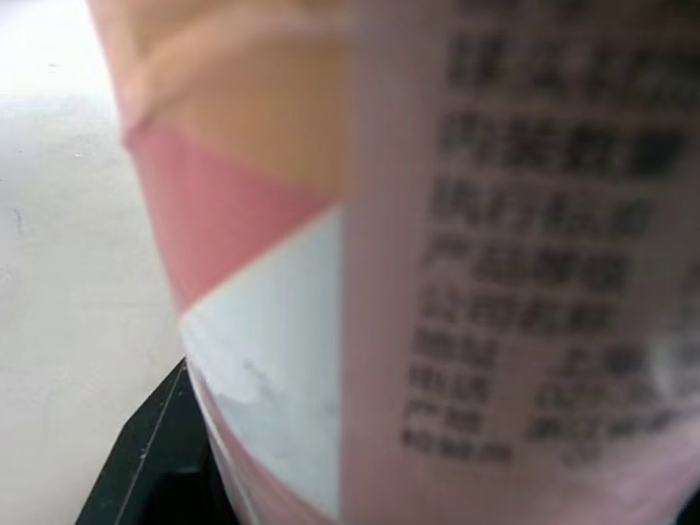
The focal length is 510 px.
- Camera-wise, point column 56, row 426 or point column 635, row 364, which is closer?
- Point column 635, row 364.
- What's the depth of point column 673, row 245 in this frame in cm? A rough figure will do. Don't use digits.
- Four centimetres.
- What is the distance between the camera and point column 520, row 291 in cm? A rough figure will do. Don't use digits.
- Five centimetres.
- I want to know how far point column 196, row 433 is from the camera. Use cm. A rough figure will do. Don't use digits.
- Six centimetres.
